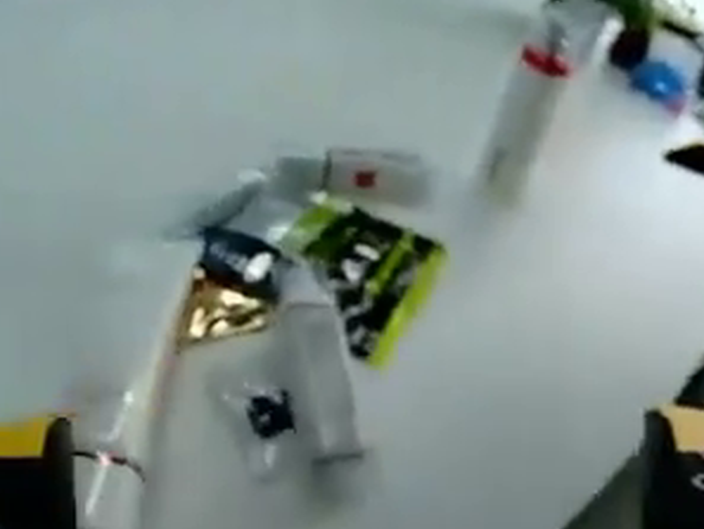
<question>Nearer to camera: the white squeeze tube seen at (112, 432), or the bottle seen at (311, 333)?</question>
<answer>white squeeze tube</answer>
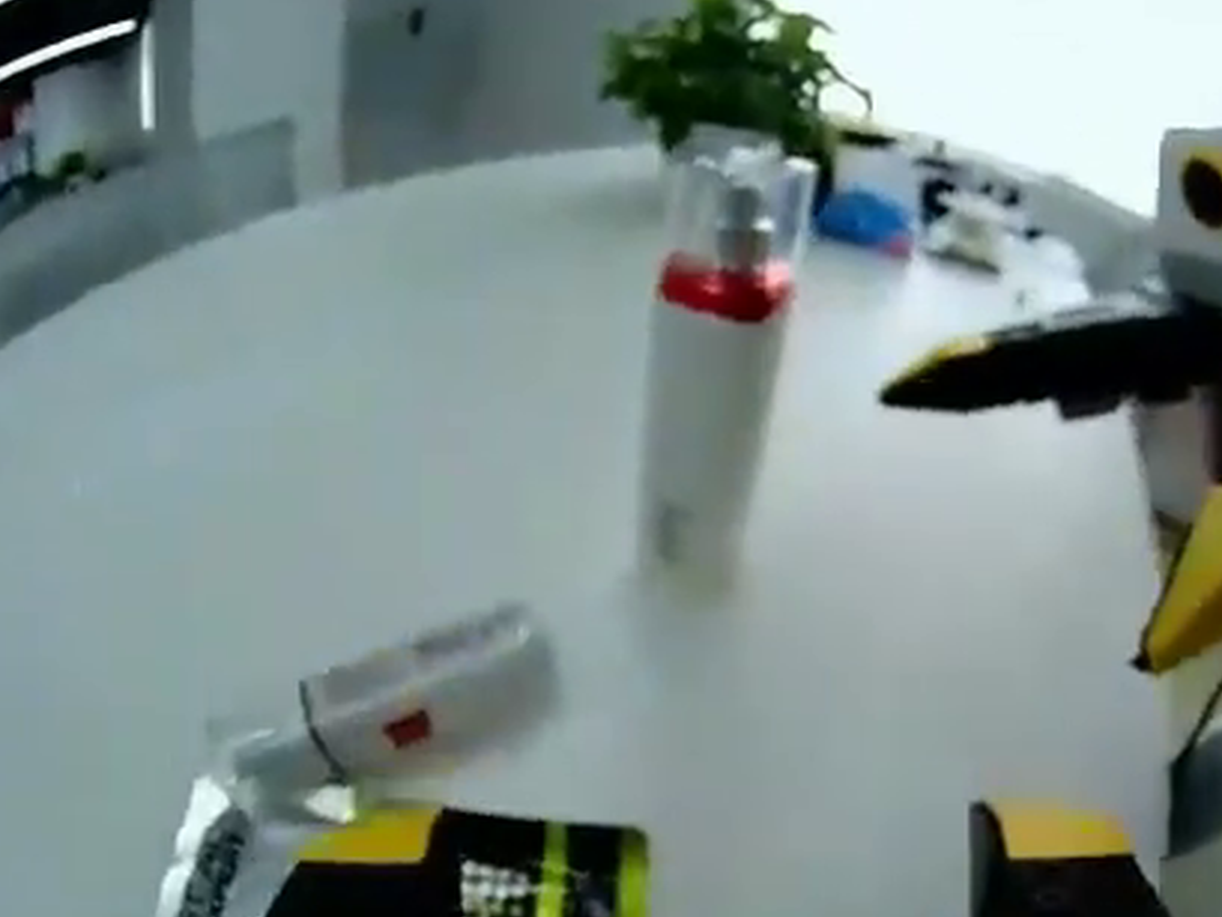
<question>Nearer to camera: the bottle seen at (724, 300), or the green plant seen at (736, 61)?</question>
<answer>bottle</answer>
